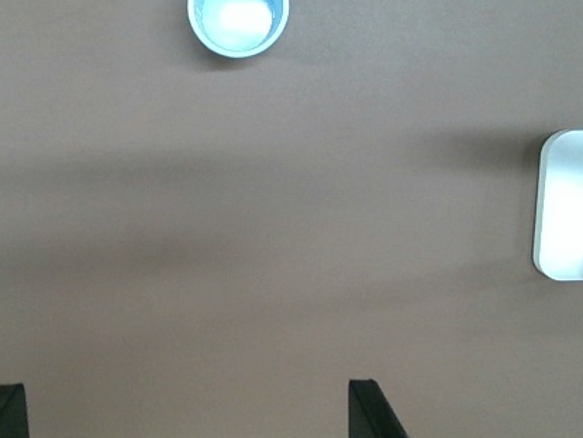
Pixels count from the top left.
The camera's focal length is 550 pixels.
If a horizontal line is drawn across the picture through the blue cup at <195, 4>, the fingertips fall below it.
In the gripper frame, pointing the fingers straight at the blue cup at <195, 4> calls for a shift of 1.3 centimetres to the left and 19.4 centimetres up.
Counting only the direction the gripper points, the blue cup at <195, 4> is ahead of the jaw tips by 37.2 centimetres.
